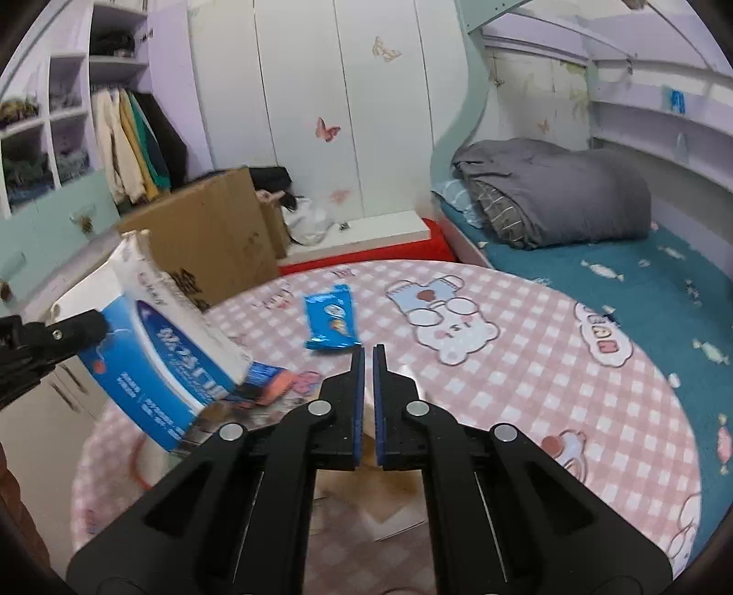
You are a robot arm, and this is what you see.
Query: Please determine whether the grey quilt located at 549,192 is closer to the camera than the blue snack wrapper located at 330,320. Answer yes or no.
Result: No.
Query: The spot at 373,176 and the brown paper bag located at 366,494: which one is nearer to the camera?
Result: The brown paper bag located at 366,494.
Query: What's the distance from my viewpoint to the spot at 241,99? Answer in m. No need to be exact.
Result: 1.07 meters.
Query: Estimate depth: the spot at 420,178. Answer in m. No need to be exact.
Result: 1.37 meters.
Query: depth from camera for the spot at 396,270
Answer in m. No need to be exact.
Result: 0.34 meters.
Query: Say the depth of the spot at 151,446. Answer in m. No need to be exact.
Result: 0.16 meters.
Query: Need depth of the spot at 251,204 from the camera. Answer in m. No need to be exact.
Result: 0.92 meters.
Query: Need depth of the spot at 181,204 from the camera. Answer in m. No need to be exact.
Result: 0.65 meters.
